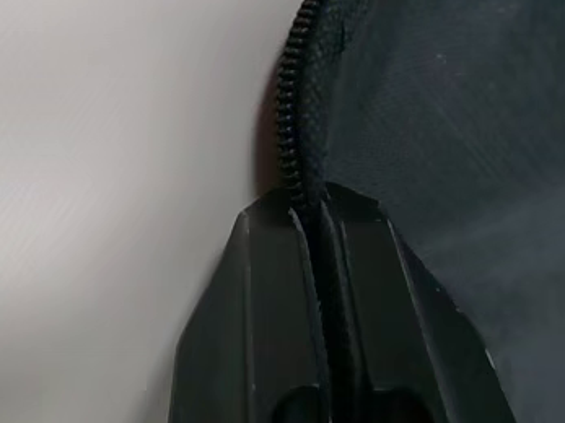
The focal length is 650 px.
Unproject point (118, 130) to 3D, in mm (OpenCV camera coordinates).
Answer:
(-24, -12, 93)

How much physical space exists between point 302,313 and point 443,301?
0.016 m

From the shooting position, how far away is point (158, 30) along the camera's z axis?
0.094 meters

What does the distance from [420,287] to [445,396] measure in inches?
0.51

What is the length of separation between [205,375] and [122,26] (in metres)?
0.053

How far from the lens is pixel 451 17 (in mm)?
114

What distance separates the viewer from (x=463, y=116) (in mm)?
119

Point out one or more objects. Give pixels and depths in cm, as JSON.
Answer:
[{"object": "zipper", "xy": [293, 77], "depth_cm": 9.3}]

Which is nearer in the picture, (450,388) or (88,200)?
(450,388)

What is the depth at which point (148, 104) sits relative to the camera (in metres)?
0.095

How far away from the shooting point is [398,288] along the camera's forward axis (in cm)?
7.2

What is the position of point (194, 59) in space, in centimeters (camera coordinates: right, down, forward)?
(-1.4, -2.3, 9.7)

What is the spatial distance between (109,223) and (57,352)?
0.020m

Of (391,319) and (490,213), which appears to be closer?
(391,319)

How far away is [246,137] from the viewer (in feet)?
0.341

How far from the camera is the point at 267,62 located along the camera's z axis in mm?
103

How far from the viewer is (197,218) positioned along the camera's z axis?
10.1cm
